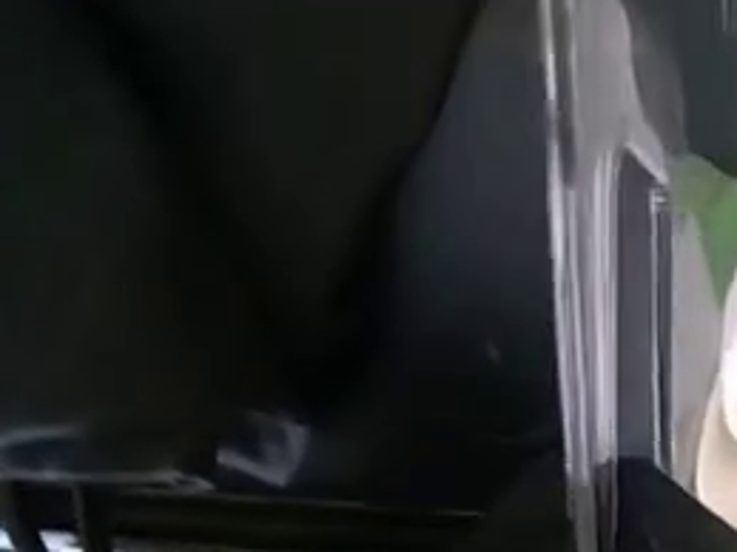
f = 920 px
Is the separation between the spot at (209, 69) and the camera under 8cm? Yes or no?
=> no
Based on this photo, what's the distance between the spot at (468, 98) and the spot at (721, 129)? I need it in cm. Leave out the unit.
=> 5
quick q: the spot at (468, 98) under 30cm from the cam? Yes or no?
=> yes
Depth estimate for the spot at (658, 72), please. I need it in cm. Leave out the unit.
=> 16
